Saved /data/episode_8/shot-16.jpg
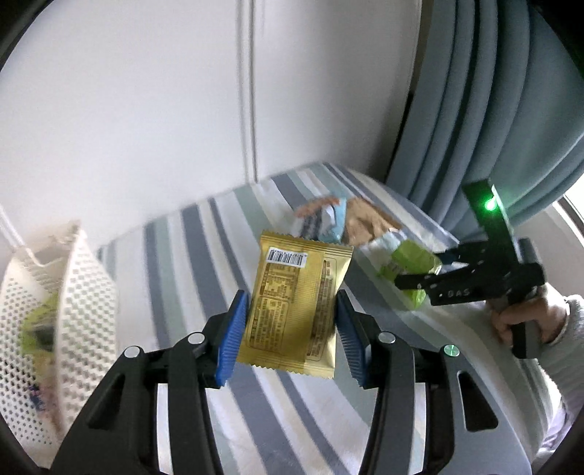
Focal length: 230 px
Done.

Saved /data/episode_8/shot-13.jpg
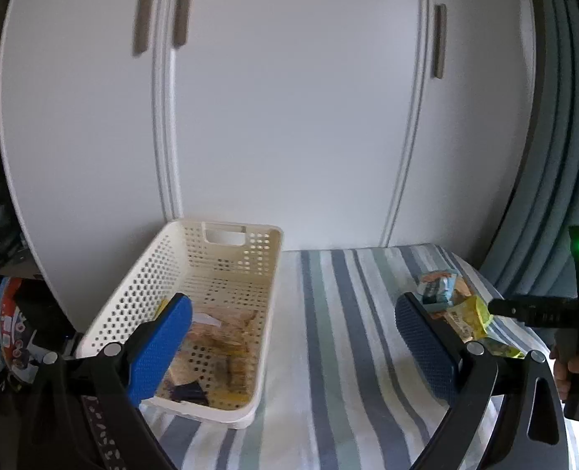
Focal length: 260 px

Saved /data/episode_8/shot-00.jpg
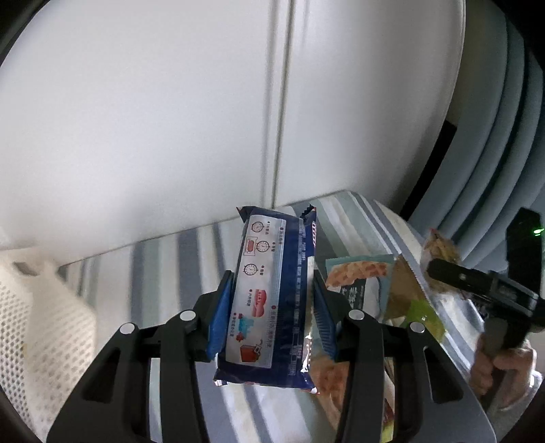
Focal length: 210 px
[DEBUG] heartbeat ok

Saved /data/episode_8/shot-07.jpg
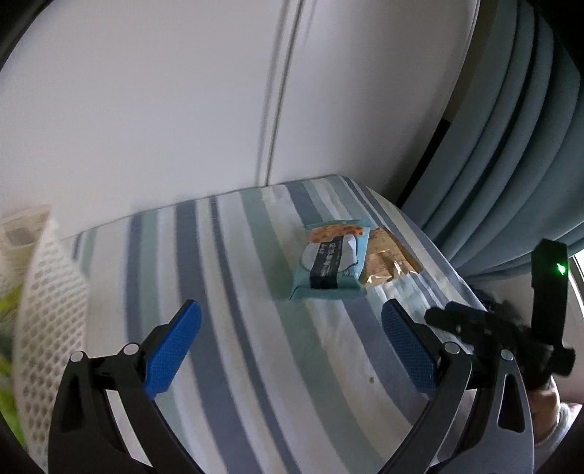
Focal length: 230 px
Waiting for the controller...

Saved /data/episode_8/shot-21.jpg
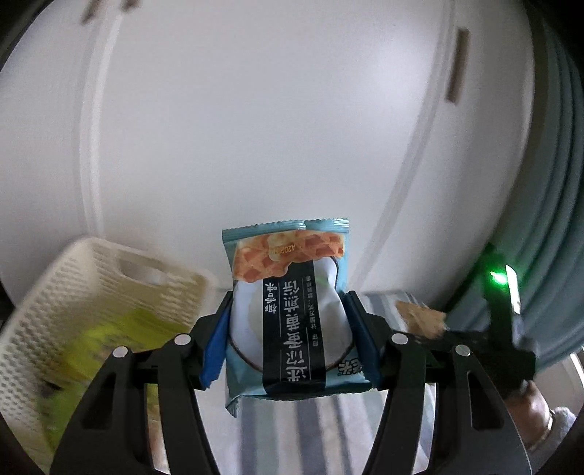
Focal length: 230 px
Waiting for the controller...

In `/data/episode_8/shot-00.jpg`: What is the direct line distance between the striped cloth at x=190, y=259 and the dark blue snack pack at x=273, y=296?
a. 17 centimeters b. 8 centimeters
a.
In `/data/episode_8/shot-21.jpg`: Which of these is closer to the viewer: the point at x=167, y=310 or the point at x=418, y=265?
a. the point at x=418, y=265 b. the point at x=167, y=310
b.
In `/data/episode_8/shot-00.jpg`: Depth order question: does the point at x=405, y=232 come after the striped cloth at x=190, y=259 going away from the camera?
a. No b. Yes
b.
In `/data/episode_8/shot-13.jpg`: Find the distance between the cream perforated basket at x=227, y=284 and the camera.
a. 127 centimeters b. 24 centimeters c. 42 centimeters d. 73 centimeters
c.
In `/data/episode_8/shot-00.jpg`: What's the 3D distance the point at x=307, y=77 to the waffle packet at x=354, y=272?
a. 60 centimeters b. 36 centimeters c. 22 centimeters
c.
